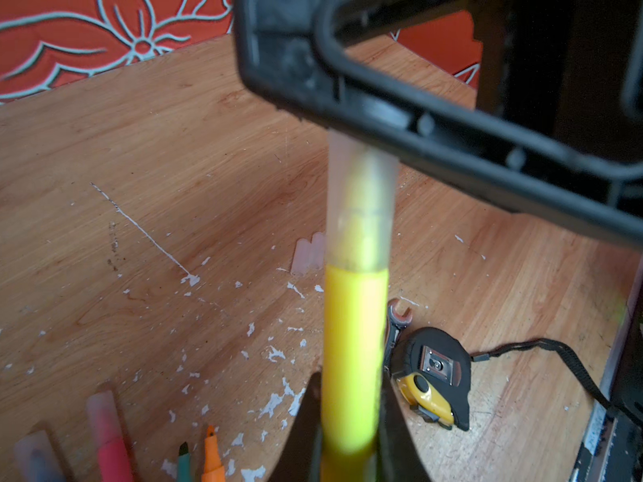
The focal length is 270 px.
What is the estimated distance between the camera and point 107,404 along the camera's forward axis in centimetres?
22.3

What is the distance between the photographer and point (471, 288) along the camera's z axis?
0.941ft

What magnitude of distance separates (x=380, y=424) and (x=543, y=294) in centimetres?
31.5

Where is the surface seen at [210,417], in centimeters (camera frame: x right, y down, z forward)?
(-8.7, 13.1, 22.8)

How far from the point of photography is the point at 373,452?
2.79 inches

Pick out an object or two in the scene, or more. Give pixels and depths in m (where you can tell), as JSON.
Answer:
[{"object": "clear cap", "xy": [361, 209]}, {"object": "yellow pen", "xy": [351, 354]}, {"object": "tabletop", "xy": [75, 209], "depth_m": 0.313}, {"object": "green pen", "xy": [183, 459], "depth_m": 0.208}]

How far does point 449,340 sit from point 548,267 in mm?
183

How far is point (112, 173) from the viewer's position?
338 millimetres

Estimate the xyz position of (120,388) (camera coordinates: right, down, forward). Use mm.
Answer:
(-160, 111, 236)

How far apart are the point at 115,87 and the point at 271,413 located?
46.6cm

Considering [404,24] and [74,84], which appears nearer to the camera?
[404,24]

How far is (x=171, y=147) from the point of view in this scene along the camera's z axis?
1.193 ft

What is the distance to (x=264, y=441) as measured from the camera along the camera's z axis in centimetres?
22.1

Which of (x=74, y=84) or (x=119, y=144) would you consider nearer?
(x=119, y=144)

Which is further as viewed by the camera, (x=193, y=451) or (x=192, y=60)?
(x=192, y=60)

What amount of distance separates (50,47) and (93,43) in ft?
0.164

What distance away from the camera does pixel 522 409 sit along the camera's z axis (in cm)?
23.4

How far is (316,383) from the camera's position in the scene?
3.44 inches
